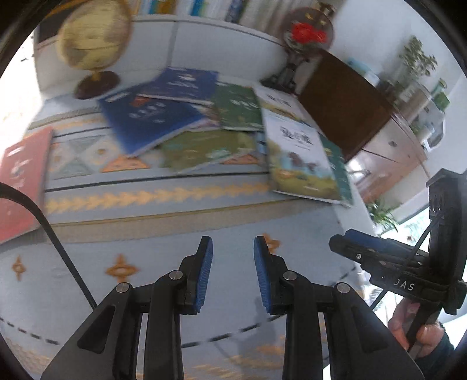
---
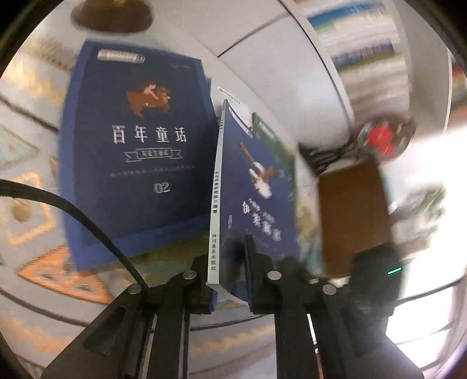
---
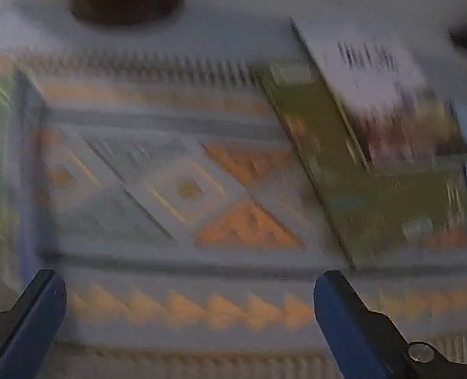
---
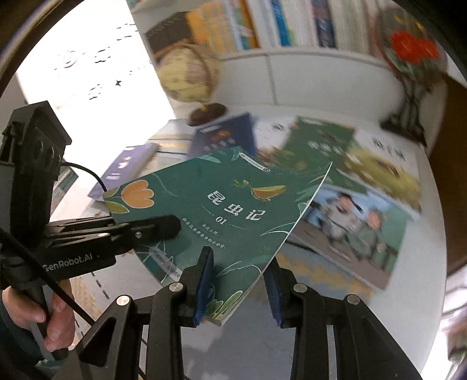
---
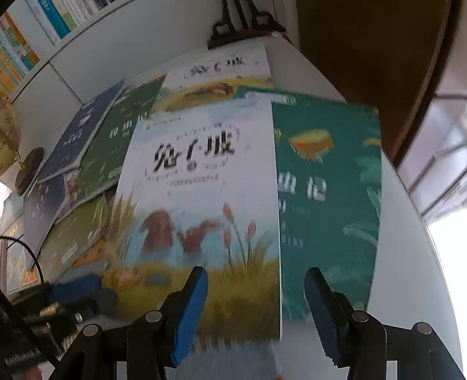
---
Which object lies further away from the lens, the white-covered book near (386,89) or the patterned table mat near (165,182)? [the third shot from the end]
The white-covered book

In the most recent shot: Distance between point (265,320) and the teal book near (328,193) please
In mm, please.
107 mm

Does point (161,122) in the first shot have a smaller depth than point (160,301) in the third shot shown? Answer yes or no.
No

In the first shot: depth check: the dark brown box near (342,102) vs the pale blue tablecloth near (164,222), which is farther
The dark brown box

